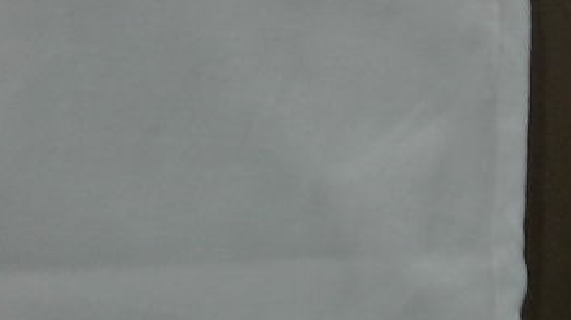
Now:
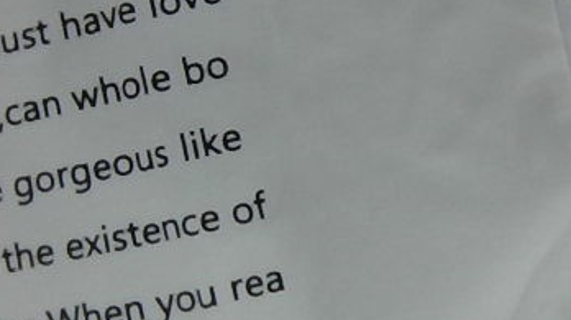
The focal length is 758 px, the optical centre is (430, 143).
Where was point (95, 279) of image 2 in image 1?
out of view
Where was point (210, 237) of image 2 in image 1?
out of view
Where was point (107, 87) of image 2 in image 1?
out of view
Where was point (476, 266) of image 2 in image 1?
[277, 84]
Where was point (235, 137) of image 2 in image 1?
out of view
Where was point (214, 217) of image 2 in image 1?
out of view
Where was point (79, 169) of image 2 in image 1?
out of view
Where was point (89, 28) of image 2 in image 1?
out of view
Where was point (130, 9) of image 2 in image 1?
out of view
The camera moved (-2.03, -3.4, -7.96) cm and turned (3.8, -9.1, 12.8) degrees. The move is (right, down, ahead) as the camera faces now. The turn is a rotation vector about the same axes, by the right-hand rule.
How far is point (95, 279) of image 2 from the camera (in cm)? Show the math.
Match in image 1: out of view, so can't triangulate
Depth ≈ 23.4 cm
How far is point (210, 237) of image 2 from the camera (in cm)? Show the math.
Match in image 1: out of view, so can't triangulate
Depth ≈ 23.1 cm
